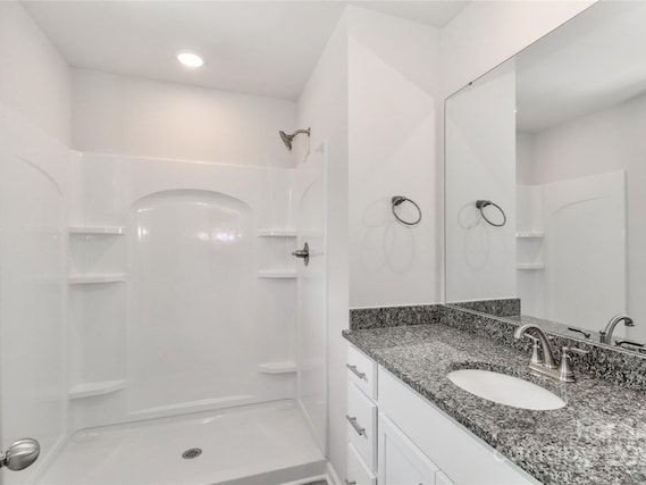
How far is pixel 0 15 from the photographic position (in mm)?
1504

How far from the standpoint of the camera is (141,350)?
7.54 ft

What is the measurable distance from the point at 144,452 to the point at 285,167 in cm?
227

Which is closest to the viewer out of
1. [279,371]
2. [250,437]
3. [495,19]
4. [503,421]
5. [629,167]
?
[503,421]

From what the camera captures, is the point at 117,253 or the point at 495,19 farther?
the point at 117,253

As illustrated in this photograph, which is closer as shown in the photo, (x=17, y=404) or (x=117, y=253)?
(x=17, y=404)

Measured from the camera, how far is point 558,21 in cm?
115

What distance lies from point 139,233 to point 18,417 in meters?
1.20

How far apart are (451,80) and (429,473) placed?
1.76 meters

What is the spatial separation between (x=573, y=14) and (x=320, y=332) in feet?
6.06

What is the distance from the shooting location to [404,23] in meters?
1.66

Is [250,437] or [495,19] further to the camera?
[250,437]

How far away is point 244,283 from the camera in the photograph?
2.53m

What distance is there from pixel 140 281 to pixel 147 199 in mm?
596

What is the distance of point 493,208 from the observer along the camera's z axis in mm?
1515

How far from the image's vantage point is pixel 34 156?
5.36 feet

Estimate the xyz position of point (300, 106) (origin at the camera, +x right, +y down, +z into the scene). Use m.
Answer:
(-0.19, -1.15, 2.64)

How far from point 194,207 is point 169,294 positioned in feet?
2.24

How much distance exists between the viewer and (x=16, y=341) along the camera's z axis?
1480mm

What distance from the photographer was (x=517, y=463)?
2.04ft

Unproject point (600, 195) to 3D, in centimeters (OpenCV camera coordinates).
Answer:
(95, -16, 105)

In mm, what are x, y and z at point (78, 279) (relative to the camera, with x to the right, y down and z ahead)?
(-1603, 247, 2097)

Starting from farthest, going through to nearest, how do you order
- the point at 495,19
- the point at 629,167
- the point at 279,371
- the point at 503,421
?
the point at 279,371 → the point at 495,19 → the point at 629,167 → the point at 503,421
